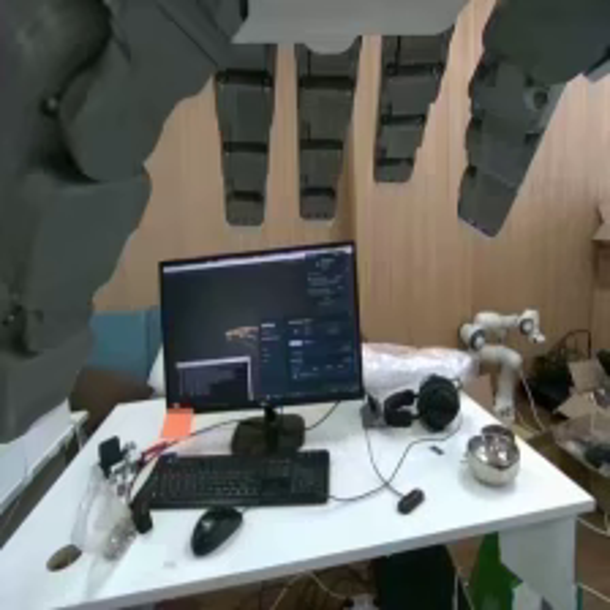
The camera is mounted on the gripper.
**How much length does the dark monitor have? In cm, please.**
approx. 53.1 centimeters

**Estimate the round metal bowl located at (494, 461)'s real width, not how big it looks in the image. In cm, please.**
approx. 10.3 centimeters

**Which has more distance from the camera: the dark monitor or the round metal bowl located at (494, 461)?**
the dark monitor

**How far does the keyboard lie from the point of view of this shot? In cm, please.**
approx. 85.4 centimeters

